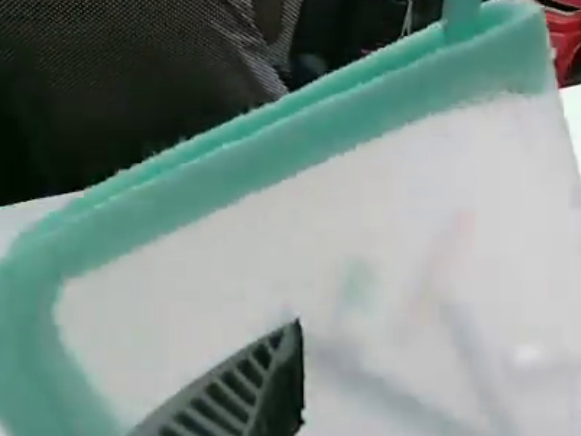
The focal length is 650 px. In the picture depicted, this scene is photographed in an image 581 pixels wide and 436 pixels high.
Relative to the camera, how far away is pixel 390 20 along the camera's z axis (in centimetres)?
147.8

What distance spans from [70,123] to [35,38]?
12.3 cm

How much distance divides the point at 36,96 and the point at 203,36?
0.185m

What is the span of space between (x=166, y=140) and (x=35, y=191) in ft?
0.532

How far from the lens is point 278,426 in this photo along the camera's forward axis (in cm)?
11.1

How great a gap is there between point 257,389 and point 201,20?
25.99 inches

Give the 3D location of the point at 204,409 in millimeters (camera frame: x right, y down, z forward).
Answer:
(-13, 30, 103)

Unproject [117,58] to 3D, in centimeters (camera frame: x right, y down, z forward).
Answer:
(-18.2, -16.9, 70.5)

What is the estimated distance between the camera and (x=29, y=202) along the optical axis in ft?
1.704

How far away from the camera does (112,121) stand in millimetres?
759

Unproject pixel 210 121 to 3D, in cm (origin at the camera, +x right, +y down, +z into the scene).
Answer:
(-9.9, -11.9, 81.4)

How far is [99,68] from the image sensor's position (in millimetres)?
708

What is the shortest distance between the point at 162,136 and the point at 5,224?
1.064ft

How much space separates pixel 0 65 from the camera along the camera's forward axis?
66.3 centimetres

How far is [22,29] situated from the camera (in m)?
0.632

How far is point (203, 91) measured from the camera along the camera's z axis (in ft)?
2.553

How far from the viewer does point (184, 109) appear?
30.92 inches
